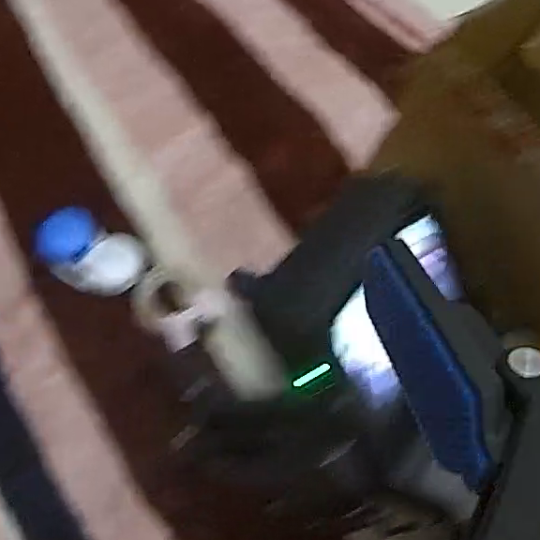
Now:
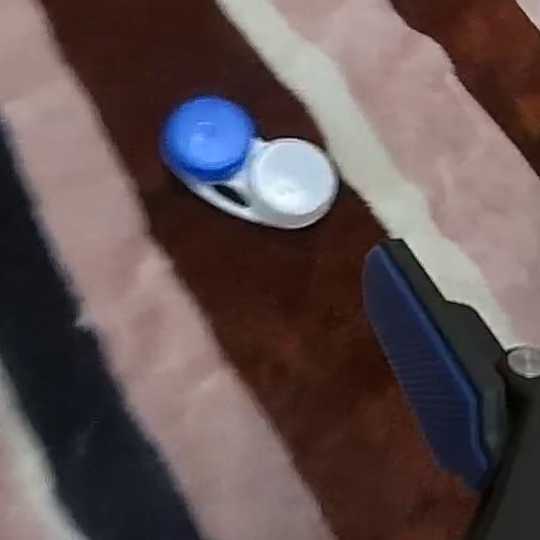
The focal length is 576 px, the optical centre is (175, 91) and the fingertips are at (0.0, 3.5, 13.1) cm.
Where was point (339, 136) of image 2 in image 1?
[157, 234]
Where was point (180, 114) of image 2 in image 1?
[52, 220]
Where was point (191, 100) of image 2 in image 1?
[64, 208]
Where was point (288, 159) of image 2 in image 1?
[118, 248]
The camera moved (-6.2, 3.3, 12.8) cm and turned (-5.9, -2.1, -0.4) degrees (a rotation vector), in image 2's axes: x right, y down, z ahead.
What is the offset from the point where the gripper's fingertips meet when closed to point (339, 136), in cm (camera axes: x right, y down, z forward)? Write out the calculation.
Match in image 1: (157, 234)
Lens distortion: small
Corrected for the turn = (157, 234) rotated by (5.9, 2.1, 0.4) degrees = (178, 172)
Parallax in x = 178 - 339 = -161 px
Pixels from centre = 178 - 175 = 3 px
Depth = (focal length * move right - pixels from centre * move ahead) / parallax = (576 * (-6.2) - 3 * 12.8) / (-161) = (-3571.2 - 38.4) / (-161) = -3609.6 / (-161) = 22.4 cm
Right of the camera ~ 6.6 cm
Down from the camera ~ 1.8 cm
From the fingertips = (right, down, depth) - fingertips = (6.6, 1.8, 22.4) - (0.0, 3.5, 13.1) = (6.6, -1.7, 9.3) cm
Between the fingers? no
